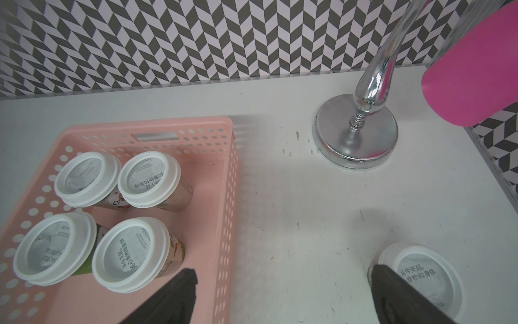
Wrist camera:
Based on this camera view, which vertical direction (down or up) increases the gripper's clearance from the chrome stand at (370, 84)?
Down.
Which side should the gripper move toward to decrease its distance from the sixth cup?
Right.
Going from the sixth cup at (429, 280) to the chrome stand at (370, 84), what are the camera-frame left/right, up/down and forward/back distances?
Left by 1.7 cm, then up by 21.6 cm, then forward by 7.7 cm.
